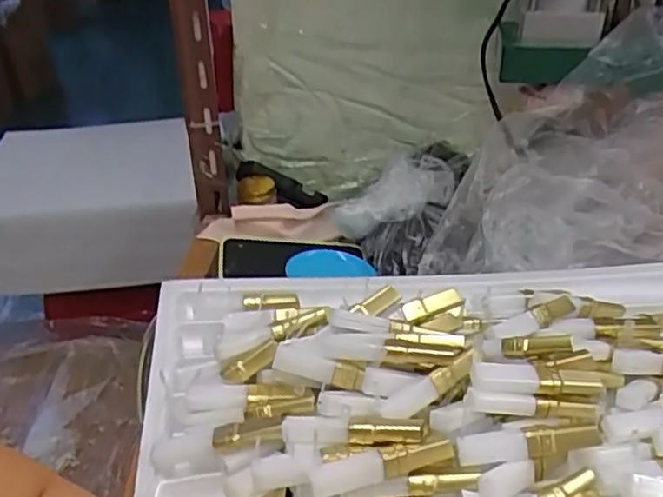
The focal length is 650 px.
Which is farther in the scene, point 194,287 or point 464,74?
point 464,74

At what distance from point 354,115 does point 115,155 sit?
580 millimetres

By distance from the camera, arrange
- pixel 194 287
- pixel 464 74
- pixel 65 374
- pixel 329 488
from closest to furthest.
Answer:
pixel 329 488 → pixel 194 287 → pixel 464 74 → pixel 65 374

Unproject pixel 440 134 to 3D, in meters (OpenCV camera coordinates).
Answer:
(0.136, -0.142, 0.806)

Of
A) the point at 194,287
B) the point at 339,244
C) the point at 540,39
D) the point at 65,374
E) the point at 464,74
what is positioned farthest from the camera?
the point at 65,374

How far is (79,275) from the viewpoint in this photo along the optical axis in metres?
0.956

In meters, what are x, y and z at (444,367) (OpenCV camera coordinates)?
(0.064, 0.068, 0.368)

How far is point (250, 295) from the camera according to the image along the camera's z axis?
466mm

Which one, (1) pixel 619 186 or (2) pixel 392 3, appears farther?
(2) pixel 392 3

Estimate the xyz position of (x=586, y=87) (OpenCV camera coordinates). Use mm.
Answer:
(230, -145, 585)

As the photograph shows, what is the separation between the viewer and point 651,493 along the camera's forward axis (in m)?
0.328

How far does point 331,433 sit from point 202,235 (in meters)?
0.412

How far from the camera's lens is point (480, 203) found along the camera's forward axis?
0.615 metres

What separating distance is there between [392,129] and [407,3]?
14.2cm

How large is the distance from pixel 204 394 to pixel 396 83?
472mm

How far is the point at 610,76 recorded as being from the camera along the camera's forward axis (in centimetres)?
57.0

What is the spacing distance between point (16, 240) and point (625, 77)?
2.645 feet

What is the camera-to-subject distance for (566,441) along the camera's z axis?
0.339 metres

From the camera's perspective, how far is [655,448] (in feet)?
1.165

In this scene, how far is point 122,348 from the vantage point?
3.001 ft

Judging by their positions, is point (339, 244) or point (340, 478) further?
point (339, 244)

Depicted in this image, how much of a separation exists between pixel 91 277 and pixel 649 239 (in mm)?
739

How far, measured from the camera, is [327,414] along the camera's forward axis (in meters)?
0.350
